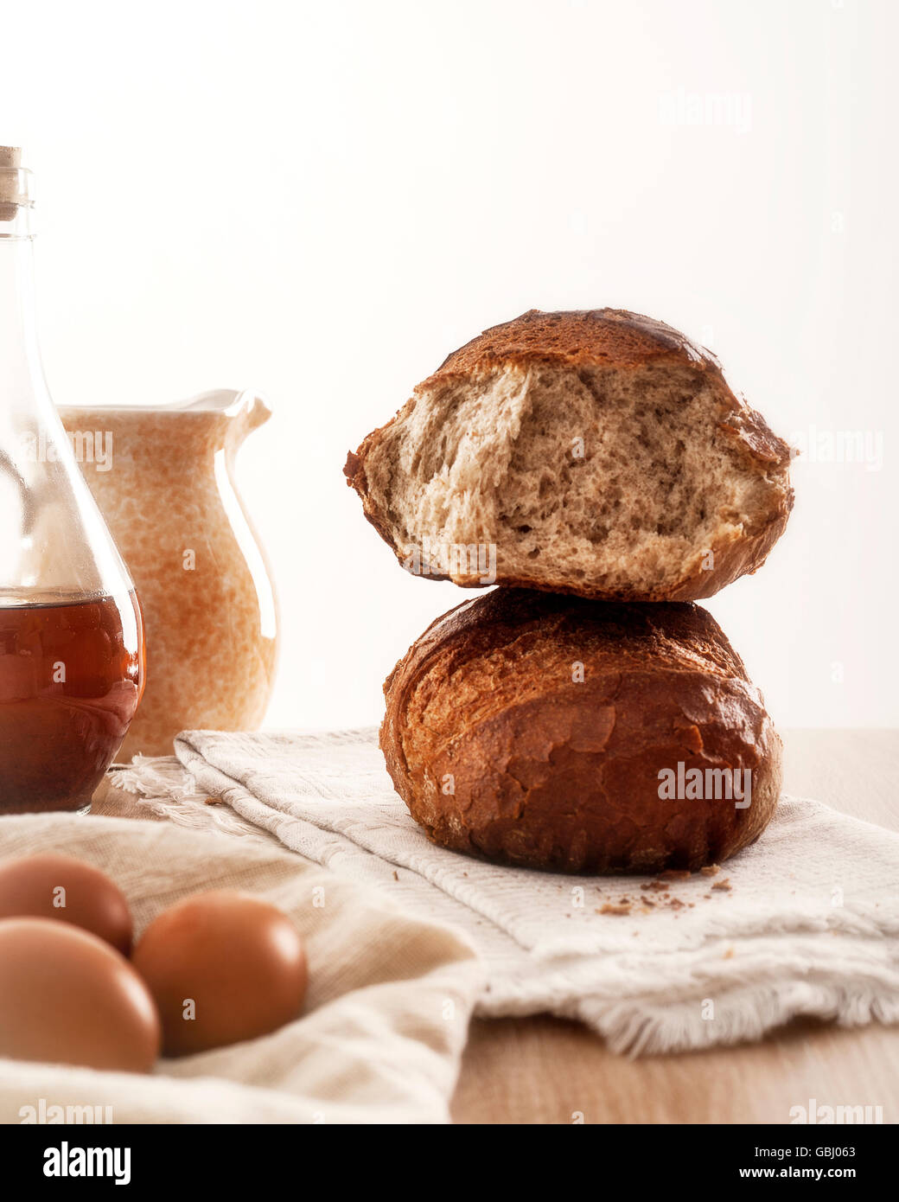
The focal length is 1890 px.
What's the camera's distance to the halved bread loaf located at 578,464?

68.3 centimetres

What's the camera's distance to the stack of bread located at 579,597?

71.5 centimetres

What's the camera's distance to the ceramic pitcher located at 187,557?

86.7 centimetres

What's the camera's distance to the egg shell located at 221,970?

54.1 centimetres

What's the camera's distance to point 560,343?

68.3 centimetres

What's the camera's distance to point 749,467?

67.8 centimetres

